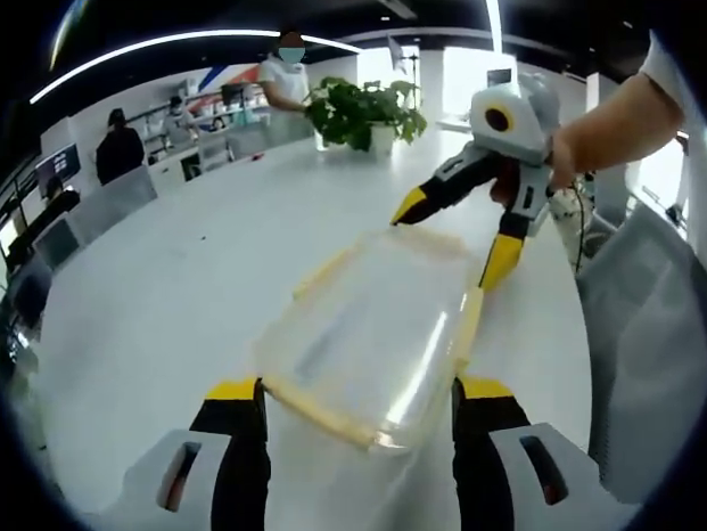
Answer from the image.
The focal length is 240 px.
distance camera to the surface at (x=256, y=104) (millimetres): 3312
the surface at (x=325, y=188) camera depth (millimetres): 512
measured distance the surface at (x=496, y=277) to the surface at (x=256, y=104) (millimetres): 4617
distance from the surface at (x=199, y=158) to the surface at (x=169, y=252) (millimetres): 2665
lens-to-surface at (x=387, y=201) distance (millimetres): 447
